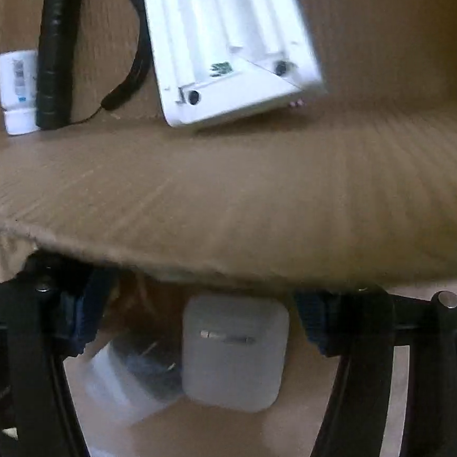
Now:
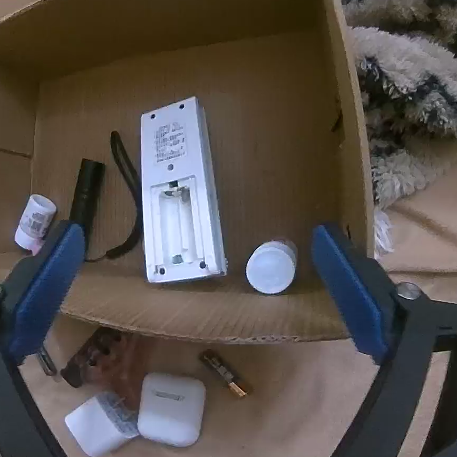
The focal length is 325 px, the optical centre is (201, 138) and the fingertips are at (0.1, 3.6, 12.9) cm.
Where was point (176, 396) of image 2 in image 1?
[241, 338]
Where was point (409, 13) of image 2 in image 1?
out of view
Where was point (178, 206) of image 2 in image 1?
out of view
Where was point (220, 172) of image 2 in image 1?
out of view
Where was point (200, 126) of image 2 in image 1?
out of view
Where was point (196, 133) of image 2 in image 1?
out of view
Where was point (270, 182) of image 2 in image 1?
out of view
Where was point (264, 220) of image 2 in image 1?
[363, 3]
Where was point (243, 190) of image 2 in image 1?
out of view
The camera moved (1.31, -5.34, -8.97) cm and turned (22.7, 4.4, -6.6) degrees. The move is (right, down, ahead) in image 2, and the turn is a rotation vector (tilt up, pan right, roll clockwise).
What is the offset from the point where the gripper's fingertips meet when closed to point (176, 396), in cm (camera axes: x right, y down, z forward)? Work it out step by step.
Match in image 1: (241, 338)
Lens distortion: too large to triangulate
Depth: about 15.5 cm
Right of the camera: about -1.5 cm
Down from the camera: about 16.1 cm
From the fingertips = (right, down, depth) - fingertips = (-1.5, 16.1, 15.5) - (0.1, 3.6, 12.9) = (-1.6, 12.5, 2.6) cm
Is that point where the fingertips would close? no
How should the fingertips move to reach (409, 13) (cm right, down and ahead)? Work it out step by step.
Match in image 1: out of view, so can't triangulate
Depth: about 18.0 cm
Right of the camera: about 14.5 cm
Down from the camera: about -8.7 cm
From the fingertips = (right, down, depth) - fingertips = (14.5, -8.7, 18.0) - (0.1, 3.6, 12.9) = (14.4, -12.3, 5.1) cm
Is that point where the fingertips would close? no
